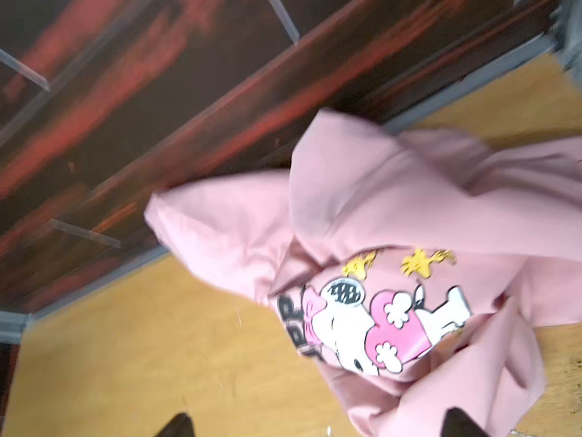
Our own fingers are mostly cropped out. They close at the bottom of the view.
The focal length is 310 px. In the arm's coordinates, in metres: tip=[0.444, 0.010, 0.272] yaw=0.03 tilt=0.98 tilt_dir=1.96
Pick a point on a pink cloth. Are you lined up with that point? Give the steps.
Pink cloth: pixel (554, 216)
Spot straight below the gripper: (416, 412)
Error right in the image ≈ 0.110 m
Error up in the image ≈ 0.110 m
Image right, in the arm's axes = (cos(yaw), sin(yaw)) = (cos(0.03), sin(0.03)) = (1.000, 0.030)
Image up, in the arm's axes = (-sin(yaw), cos(yaw)) = (-0.030, 1.000)
Move = error right × image right + error up × image up = 0.110 × (1.000, 0.030) + 0.110 × (-0.030, 1.000) = (0.107, 0.113) m
Goal = tip + move = (0.444, 0.010) + (0.107, 0.113) = (0.551, 0.123) m
Length of the move = √(0.107² + 0.113²) = 0.156 m
Lined up (within 0.02 m)? 0.156 ≥ 0.02, so no
